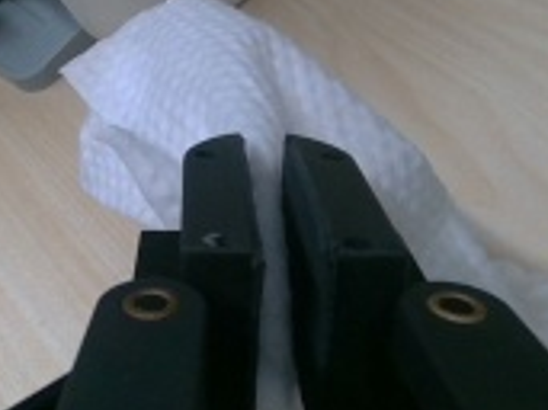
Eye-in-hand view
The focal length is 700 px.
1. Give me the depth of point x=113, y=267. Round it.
Point x=113, y=267 sits about 0.23 metres away.
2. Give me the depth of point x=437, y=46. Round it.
Point x=437, y=46 sits about 0.25 metres away.
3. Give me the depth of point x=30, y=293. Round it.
Point x=30, y=293 sits about 0.24 metres away.
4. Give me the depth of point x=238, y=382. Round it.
Point x=238, y=382 sits about 0.08 metres away.
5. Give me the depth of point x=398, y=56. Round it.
Point x=398, y=56 sits about 0.25 metres away.
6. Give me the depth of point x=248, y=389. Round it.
Point x=248, y=389 sits about 0.08 metres away.
